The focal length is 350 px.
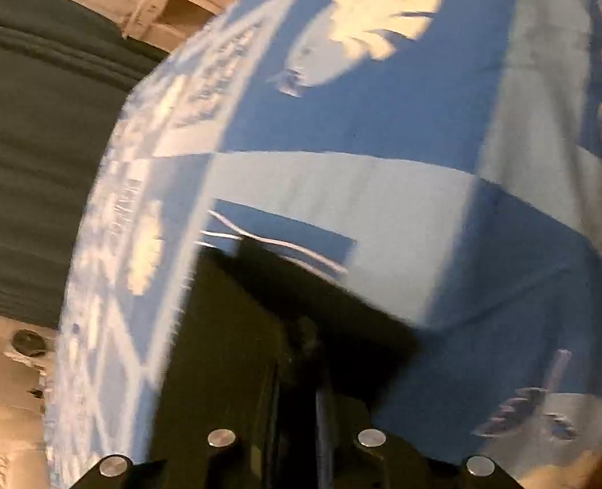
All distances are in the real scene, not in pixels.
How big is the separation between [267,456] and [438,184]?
0.113 meters

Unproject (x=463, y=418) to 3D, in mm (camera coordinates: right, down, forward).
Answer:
(57, 59, 102)

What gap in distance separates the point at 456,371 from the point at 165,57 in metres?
3.239

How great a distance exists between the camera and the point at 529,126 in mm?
110

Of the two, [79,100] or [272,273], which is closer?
[272,273]

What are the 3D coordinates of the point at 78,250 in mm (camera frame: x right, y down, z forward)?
(-925, 3, 1257)

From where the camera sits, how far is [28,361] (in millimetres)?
2045

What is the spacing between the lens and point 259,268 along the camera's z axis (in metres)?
0.200

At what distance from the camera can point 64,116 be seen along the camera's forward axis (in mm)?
2259

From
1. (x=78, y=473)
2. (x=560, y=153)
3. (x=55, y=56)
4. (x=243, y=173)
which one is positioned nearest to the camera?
(x=560, y=153)

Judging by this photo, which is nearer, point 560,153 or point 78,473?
point 560,153

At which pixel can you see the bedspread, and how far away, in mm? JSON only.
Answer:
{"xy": [496, 198], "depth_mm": 114}

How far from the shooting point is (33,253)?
7.657ft

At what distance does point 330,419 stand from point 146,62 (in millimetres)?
3211

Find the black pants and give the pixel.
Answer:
(240, 312)

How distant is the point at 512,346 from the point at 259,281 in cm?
13.7

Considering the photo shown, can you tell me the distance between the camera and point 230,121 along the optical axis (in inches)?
11.73

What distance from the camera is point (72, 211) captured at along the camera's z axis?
8.107 feet

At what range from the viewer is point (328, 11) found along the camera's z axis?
0.232m
